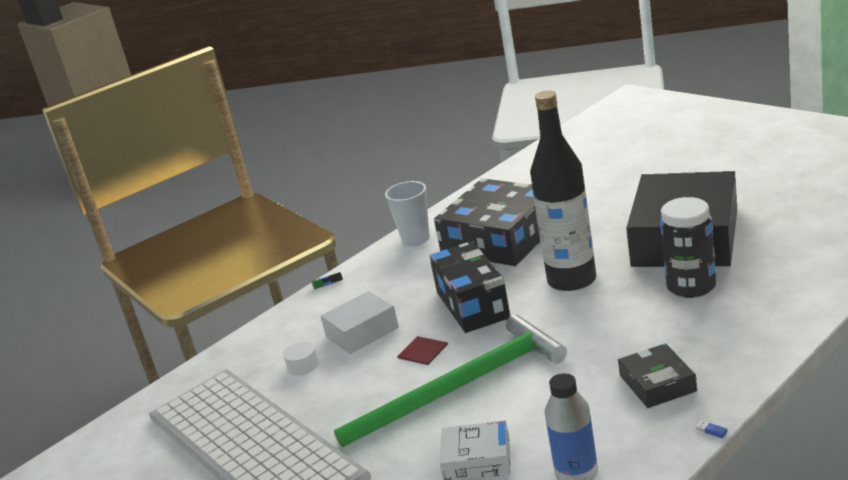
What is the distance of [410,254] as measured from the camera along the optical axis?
185.0 centimetres

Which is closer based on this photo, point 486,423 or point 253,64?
point 486,423

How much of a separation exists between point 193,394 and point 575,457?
58.6 centimetres

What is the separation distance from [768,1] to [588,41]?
2.402ft

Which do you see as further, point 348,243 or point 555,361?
point 348,243

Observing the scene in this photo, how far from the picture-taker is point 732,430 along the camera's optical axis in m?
1.32

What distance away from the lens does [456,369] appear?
1.49 m

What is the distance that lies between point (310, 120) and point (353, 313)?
115.16 inches

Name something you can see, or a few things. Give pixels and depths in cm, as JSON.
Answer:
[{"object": "USB stick", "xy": [712, 429], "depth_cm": 131.7}, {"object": "box", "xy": [470, 286], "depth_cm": 158.7}]

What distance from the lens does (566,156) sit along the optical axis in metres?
1.57

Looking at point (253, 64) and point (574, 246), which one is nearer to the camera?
point (574, 246)

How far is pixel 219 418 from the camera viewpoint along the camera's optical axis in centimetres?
150.8

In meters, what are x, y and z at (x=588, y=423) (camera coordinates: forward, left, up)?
(1.259, -0.187, -0.208)

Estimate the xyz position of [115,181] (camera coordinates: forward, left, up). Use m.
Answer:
(2.579, 0.717, 0.136)

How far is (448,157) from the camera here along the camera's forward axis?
3.91 metres

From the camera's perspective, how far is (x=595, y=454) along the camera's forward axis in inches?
50.73

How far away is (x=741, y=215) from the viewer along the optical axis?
1760mm

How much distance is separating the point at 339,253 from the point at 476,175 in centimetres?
59.5
